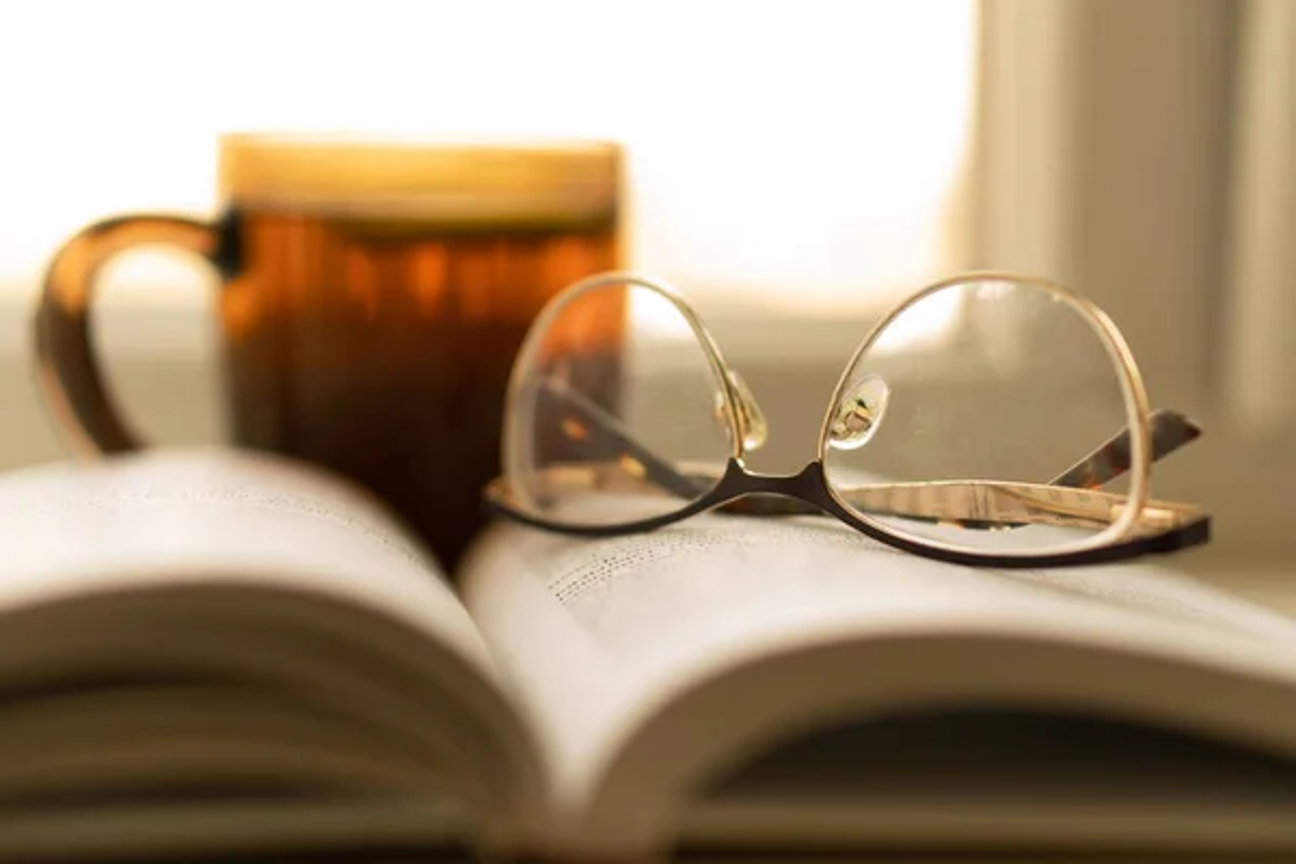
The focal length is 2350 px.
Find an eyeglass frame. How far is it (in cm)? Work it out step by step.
Pixel: (815, 471)
Edge pixels: (504, 420), (1204, 517)
Apparent size = sqrt((1204 - 504)^2 + (517 - 420)^2) = 707 px
Actual size ≈ 12.5 cm
Depth = focal length * actual size / apparent size = 2350 * 12.5 / 707 = 41.5 cm
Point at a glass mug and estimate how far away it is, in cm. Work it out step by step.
Pixel: (361, 303)
Edge pixels: (42, 368), (616, 251)
Apparent size = sqrt((616 - 42)^2 + (368 - 251)^2) = 586 px
Actual size ≈ 12.4 cm
Depth = focal length * actual size / apparent size = 2350 * 12.4 / 586 = 49.7 cm
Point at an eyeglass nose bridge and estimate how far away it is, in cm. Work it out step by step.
Pixel: (772, 491)
Edge pixels: (711, 491), (830, 493)
Apparent size = sqrt((830 - 711)^2 + (493 - 491)^2) = 119 px
Actual size ≈ 2.2 cm
Depth = focal length * actual size / apparent size = 2350 * 2.2 / 119 = 43.4 cm
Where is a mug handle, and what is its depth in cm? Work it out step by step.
Pixel: (74, 322)
Edge pixels: (63, 430), (135, 217)
Apparent size = sqrt((135 - 63)^2 + (430 - 217)^2) = 225 px
Actual size ≈ 4.8 cm
Depth = focal length * actual size / apparent size = 2350 * 4.8 / 225 = 50.1 cm
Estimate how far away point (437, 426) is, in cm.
49.8
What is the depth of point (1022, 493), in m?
0.421
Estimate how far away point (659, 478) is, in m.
0.461
